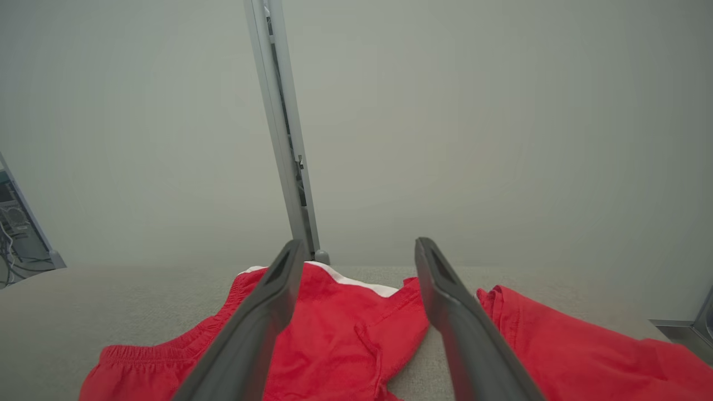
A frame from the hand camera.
please estimate depth for the garment at <312, 340>
Measure in inches.
About 10 in from the camera.
Answer this for the image: the surface at <156, 261> closer to the camera than the grey upright post at <284, 140>?
no
Which of the surface at <239, 135> or the surface at <371, 324> is the shorter distance from the camera?
That would be the surface at <371, 324>.
What depth does the camera see the surface at <326, 74> at, in inches?
It's roughly 22 in from the lens.
How much distance separates the camera from the surface at <302, 155>, in inches?
Roughly 25 in.
Work out how far the surface at <326, 74> is from the grey upright post at <284, 140>. Measure in inches.
Just about 7 in.
